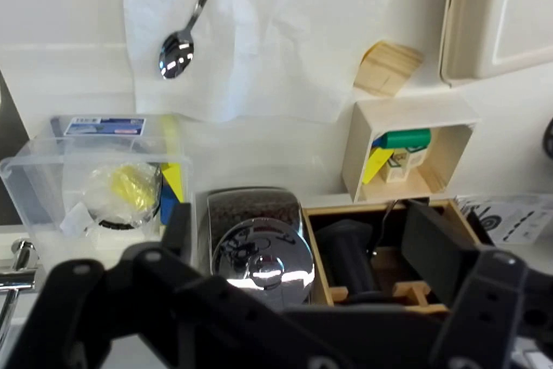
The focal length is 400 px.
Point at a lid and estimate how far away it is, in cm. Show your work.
Location: (263, 257)
Endpoints: (225, 234), (311, 284)
Size in the image = √((311 - 225)² + (284 - 234)²) = 99 px
Real size ≈ 12.2 cm
Distance = focal length × real size / size in the image = 400 × 12.2 / 99 = 49.3 cm
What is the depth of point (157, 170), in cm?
54.6
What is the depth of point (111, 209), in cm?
57.2
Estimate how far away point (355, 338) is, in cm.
8.6
